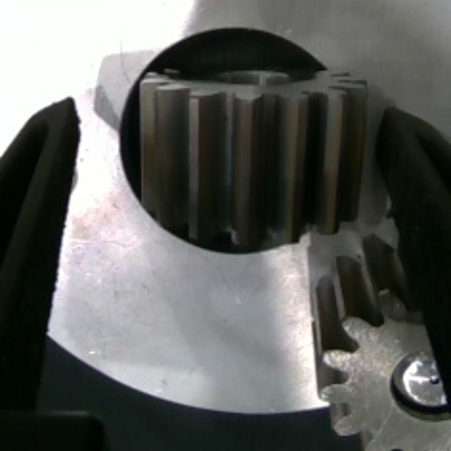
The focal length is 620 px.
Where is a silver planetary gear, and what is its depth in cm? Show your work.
Position in the image: (255, 134)
Opposite edges: (142, 159), (362, 159)
Size in pixels = 362 - 142 = 220 px
Real size ≈ 4.1 cm
Distance = focal length × real size / size in pixels = 620 × 4.1 / 220 = 11.6 cm
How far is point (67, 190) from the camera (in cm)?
11.4
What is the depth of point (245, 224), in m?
0.112
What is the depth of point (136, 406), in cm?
16.0
